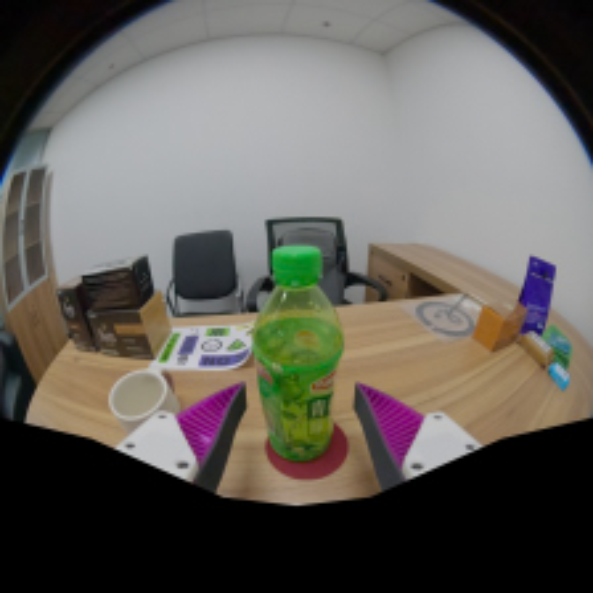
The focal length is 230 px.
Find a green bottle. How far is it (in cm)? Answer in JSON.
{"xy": [300, 364], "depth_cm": 13.3}
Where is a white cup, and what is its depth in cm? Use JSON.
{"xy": [138, 395], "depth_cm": 20.1}
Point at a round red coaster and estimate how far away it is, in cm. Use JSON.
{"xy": [305, 469], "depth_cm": 17.9}
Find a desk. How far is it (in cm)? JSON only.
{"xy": [424, 366], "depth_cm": 31.5}
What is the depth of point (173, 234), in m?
1.382
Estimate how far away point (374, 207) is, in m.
1.538
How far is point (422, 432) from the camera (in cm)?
7.4
